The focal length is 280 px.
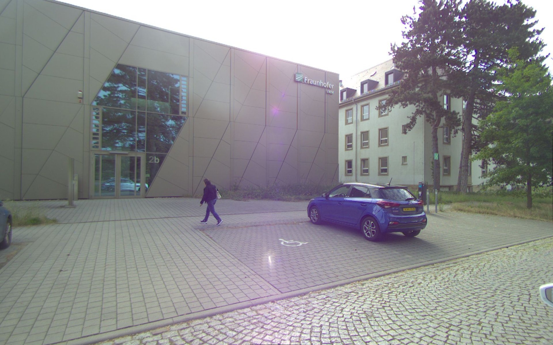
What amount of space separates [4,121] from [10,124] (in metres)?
0.26

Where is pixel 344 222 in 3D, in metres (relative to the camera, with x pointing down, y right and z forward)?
(1.41, 1.98, 8.60)

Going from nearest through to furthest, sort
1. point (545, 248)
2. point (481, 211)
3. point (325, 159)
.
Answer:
point (545, 248), point (481, 211), point (325, 159)

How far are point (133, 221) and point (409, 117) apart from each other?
2849 centimetres

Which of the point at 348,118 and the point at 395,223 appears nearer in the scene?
the point at 395,223

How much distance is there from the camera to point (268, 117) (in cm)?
2074

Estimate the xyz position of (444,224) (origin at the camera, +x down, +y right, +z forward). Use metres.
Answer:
(1.66, 5.65, 9.67)

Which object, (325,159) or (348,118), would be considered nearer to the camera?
(325,159)

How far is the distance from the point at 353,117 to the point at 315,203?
1243 inches

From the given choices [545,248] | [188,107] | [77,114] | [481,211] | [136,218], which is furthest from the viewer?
[188,107]

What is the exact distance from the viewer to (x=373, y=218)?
7408 mm

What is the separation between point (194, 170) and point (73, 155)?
6363 millimetres

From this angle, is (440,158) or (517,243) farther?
(440,158)

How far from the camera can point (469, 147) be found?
30528mm

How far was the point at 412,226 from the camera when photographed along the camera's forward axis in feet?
24.8

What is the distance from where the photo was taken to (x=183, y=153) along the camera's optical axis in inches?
699

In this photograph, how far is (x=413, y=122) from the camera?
3087 cm

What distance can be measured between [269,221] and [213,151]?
10425mm

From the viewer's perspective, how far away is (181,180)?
1766 cm

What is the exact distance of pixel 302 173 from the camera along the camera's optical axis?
2233 centimetres

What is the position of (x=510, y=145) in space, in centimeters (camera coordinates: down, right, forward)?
(-138, 1159, 1418)

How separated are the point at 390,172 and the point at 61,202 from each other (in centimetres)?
3097

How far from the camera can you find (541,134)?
46.2 ft
